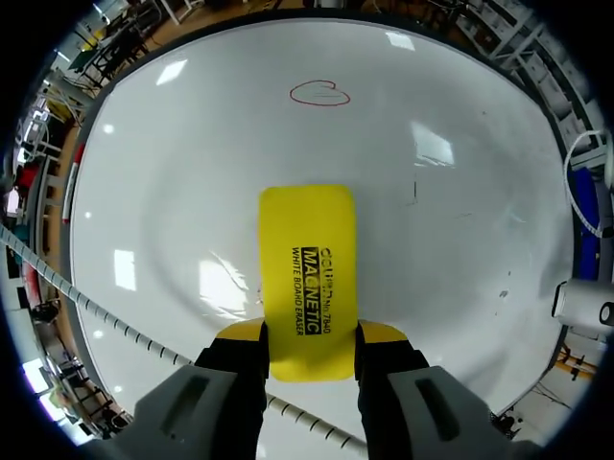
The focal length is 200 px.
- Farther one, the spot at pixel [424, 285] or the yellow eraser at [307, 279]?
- The spot at pixel [424, 285].
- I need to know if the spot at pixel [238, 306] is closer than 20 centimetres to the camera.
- Yes.
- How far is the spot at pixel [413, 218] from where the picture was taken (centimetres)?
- Roughly 13 centimetres.
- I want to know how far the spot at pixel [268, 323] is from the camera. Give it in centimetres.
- Roughly 9 centimetres.
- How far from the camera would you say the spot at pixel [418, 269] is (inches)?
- Roughly 5 inches.
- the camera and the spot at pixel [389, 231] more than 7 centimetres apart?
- Yes.
